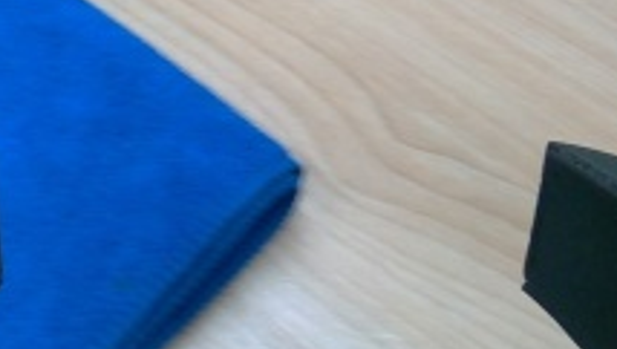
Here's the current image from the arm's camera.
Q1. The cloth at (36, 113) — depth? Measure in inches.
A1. ~7.1 in

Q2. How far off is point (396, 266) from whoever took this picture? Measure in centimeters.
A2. ~18.8 cm

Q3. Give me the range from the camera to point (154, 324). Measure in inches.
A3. ~6.1 in

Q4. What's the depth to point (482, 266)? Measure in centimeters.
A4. ~19.1 cm

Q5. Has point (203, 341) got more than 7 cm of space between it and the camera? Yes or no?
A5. Yes

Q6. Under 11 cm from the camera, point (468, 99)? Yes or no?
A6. No

